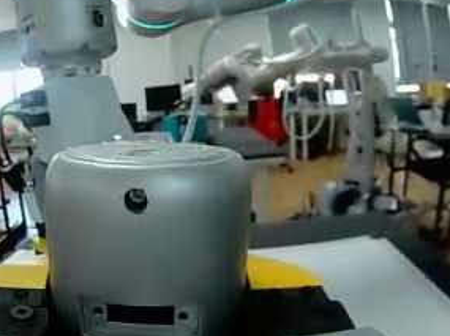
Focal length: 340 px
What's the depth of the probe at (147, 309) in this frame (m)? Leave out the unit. 0.071
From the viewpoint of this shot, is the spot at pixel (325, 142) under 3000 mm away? nope
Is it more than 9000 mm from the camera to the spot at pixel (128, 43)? nope
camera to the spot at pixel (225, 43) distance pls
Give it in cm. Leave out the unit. 436.6
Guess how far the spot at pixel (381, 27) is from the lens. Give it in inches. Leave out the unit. 175.4
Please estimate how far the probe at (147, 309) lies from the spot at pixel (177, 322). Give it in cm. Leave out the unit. 0.8
